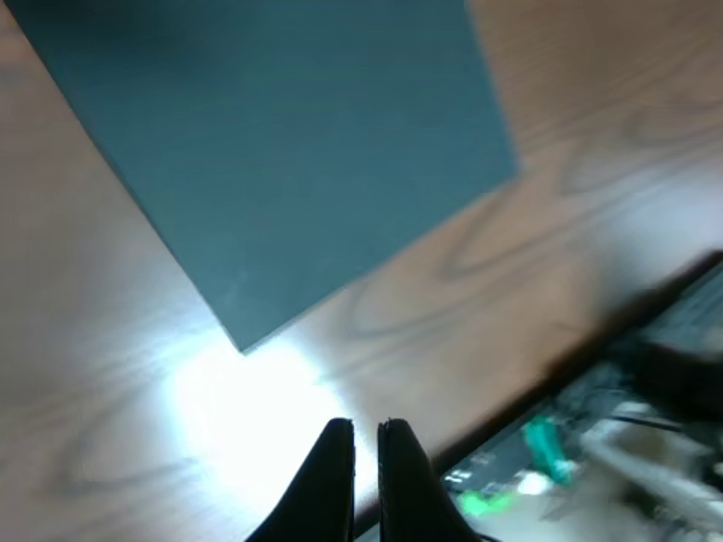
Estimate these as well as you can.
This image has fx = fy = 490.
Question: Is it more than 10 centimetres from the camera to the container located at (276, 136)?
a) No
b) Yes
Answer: b) Yes

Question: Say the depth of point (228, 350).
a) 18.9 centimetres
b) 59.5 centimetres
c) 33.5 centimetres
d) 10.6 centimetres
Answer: c) 33.5 centimetres

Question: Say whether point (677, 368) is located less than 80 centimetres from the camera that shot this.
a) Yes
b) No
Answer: a) Yes

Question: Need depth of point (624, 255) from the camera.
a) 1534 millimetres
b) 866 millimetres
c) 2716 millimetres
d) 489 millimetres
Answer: d) 489 millimetres

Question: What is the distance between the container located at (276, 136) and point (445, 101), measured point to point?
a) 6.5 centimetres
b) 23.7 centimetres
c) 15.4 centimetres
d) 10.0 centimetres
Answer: d) 10.0 centimetres

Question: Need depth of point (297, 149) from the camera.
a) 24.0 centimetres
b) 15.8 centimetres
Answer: a) 24.0 centimetres

